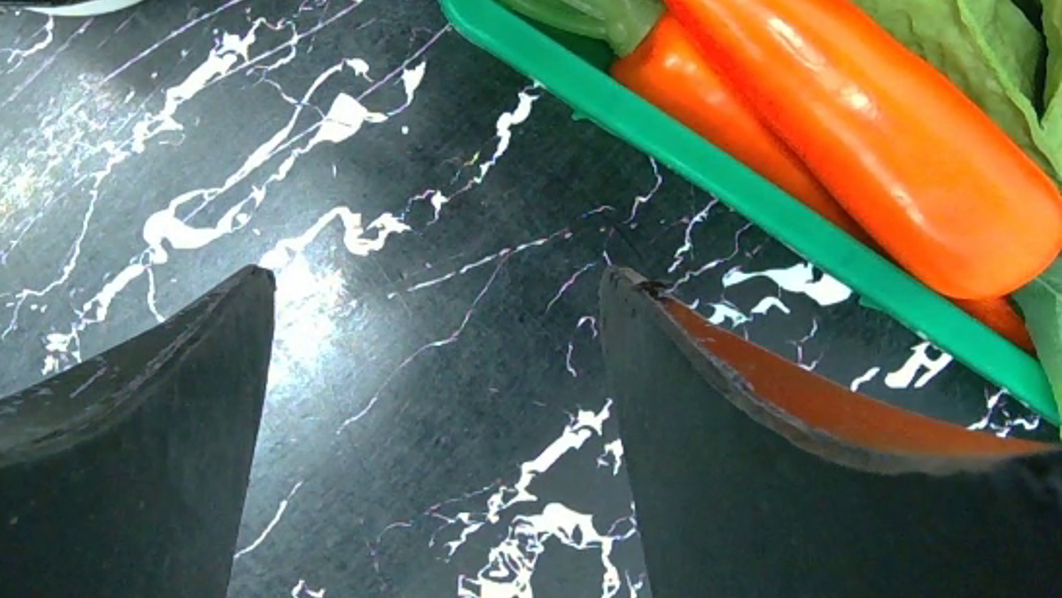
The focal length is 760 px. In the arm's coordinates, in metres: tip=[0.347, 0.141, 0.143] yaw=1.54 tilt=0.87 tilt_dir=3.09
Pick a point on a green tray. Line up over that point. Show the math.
Green tray: at (567, 65)
Spot straight below the gripper: (436, 244)
Offset right in the picture ≈ 0.038 m
Offset up in the picture ≈ 0.055 m
Picture right, in the arm's axes = (cos(yaw), sin(yaw)) = (cos(1.54), sin(1.54)) = (0.031, 1.000)
Picture up, in the arm's axes = (-sin(yaw), cos(yaw)) = (-1.000, 0.031)
Move = offset right × picture right + offset up × picture up = 0.038 × (0.031, 1.000) + 0.055 × (-1.000, 0.031) = (-0.054, 0.040) m
Goal = tip + move = (0.347, 0.141) + (-0.054, 0.040) = (0.293, 0.181) m
Distance to move = √((-0.054)² + 0.040²) = 0.067 m
Lined up before the move (within 0.02 m)? 0.067 ≥ 0.02, so no
